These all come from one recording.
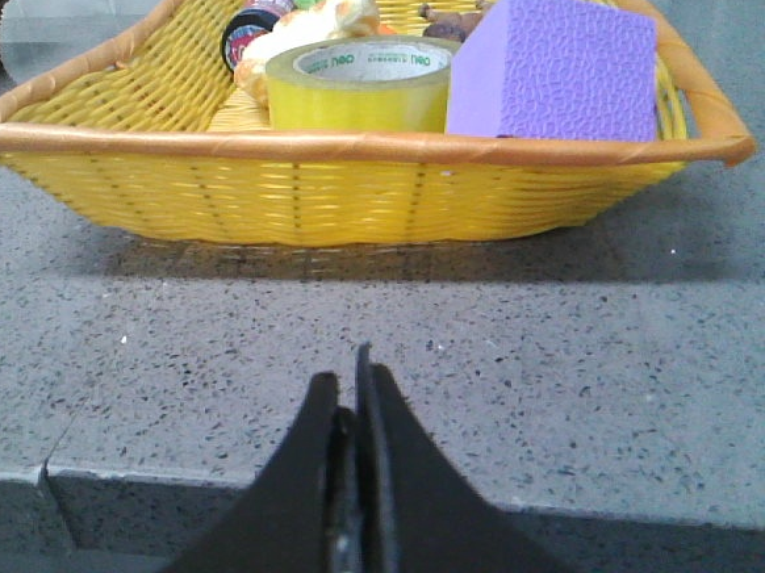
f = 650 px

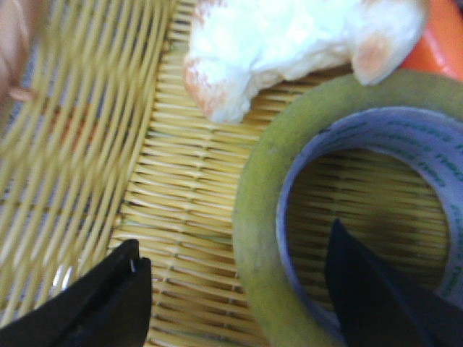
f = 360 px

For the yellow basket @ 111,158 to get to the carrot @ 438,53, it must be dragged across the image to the right.
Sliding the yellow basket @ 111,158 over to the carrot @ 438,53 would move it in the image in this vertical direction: up.
